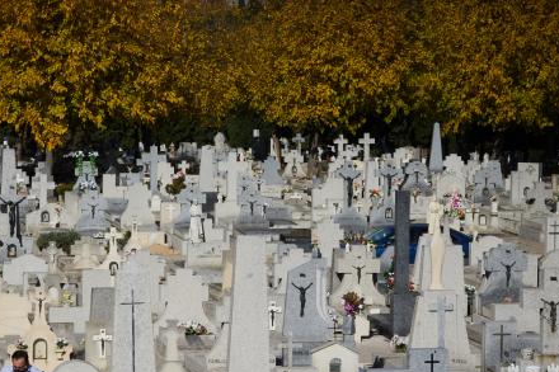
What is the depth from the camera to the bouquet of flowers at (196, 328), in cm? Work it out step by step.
Opposite edges: (180, 328), (207, 329)
Actual size across the view ≈ 34.7 cm
Size in pixels = √((207 - 180)² + (329 - 328)²) = 27 px
Focal length ≈ 2020 px
Depth = focal length × actual size / size in pixels = 2020 × 34.7 / 27 = 2596.1 cm
